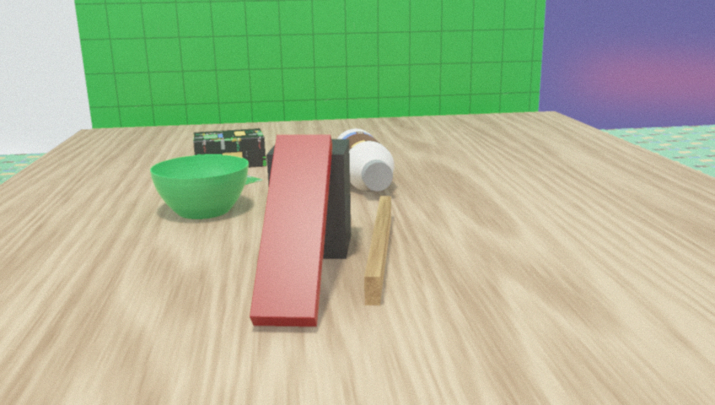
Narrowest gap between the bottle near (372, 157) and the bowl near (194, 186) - 4.1 inches
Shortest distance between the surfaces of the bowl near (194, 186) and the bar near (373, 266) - 5.2 inches
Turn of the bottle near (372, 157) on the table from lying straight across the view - 78°
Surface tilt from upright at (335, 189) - 0°
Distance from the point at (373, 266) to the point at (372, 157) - 9.2 inches
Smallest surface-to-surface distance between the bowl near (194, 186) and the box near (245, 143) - 4.5 inches
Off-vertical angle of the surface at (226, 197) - 26°
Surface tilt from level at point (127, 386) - 0°
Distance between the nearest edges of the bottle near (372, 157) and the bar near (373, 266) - 2.0 inches
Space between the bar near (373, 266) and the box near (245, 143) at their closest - 9.5 inches
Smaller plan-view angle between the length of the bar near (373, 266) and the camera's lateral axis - 85°
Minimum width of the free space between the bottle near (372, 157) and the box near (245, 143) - 3.7 inches
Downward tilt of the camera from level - 18°
